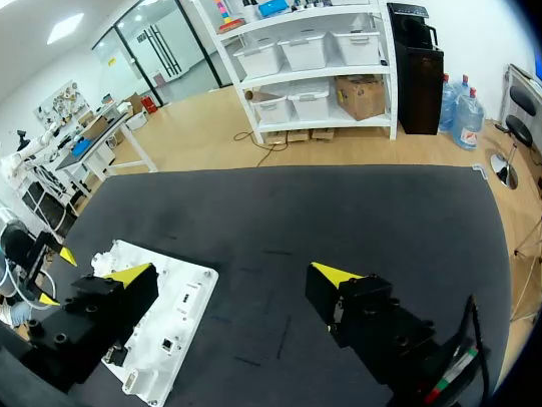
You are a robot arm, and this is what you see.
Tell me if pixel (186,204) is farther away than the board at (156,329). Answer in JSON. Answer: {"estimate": true}
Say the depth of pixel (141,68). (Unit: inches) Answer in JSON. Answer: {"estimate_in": 96.5}
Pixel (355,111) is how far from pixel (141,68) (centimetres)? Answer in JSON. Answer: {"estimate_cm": 329.1}
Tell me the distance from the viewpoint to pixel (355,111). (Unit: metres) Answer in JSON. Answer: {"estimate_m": 1.254}
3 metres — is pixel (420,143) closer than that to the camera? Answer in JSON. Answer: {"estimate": true}
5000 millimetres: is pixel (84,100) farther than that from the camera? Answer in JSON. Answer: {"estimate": false}
